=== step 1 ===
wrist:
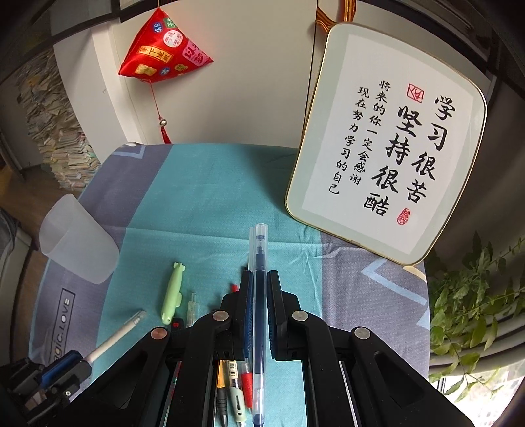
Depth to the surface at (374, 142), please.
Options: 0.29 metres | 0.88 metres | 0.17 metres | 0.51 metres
0.17 metres
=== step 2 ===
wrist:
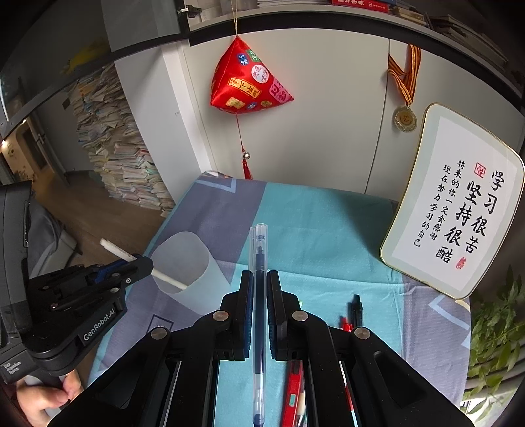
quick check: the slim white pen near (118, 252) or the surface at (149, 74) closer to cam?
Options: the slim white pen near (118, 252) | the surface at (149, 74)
the slim white pen near (118, 252)
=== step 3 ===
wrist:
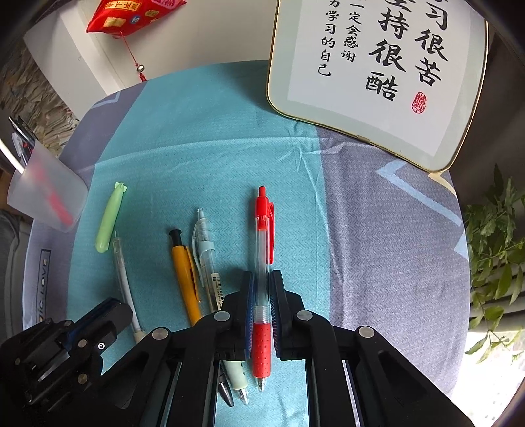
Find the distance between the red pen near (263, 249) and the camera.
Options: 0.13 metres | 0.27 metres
0.13 metres
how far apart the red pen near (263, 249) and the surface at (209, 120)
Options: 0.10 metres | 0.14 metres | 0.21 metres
0.14 metres
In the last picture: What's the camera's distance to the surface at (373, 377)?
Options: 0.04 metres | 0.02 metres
0.04 metres
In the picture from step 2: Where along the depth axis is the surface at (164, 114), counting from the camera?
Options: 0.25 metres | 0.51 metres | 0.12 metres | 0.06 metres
0.51 metres
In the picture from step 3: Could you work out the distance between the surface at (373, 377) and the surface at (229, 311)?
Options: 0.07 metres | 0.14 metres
0.07 metres
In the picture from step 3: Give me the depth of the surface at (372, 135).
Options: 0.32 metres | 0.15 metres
0.15 metres
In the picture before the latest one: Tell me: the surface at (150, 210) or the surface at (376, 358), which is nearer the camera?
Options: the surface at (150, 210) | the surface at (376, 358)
the surface at (376, 358)
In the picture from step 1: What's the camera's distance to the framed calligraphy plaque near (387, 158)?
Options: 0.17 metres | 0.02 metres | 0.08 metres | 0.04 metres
0.17 metres
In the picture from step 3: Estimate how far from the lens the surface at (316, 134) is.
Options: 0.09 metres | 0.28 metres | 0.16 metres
0.16 metres
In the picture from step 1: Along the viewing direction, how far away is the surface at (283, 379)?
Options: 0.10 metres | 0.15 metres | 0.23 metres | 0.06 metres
0.15 metres
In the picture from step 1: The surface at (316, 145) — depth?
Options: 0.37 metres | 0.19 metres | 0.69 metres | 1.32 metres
0.19 metres
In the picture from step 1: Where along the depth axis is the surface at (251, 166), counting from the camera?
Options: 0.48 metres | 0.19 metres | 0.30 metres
0.30 metres
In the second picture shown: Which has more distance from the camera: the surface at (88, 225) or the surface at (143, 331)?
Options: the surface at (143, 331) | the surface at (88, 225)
the surface at (88, 225)
